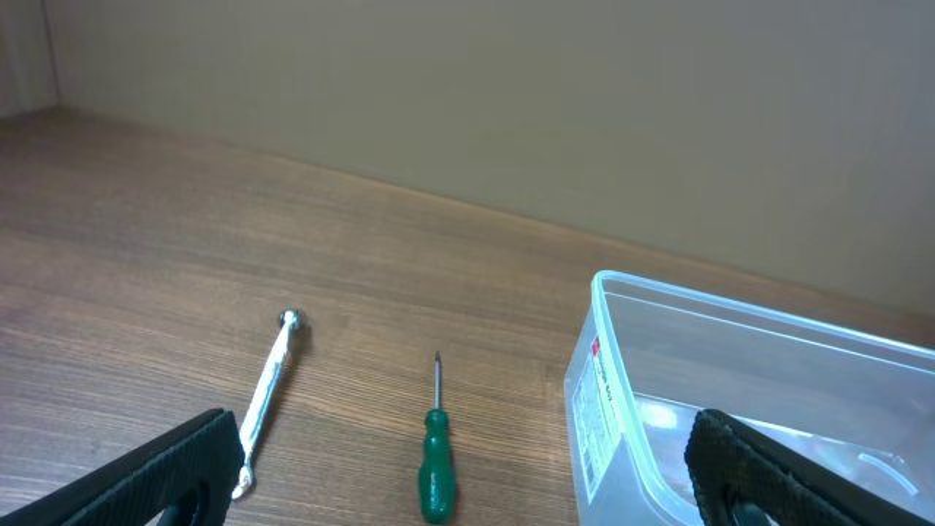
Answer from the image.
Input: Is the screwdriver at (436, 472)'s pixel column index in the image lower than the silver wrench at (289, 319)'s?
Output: no
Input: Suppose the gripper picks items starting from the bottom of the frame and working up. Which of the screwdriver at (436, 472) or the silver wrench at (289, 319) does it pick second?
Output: the silver wrench
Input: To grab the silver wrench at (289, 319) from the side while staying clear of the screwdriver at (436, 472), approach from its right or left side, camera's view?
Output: left
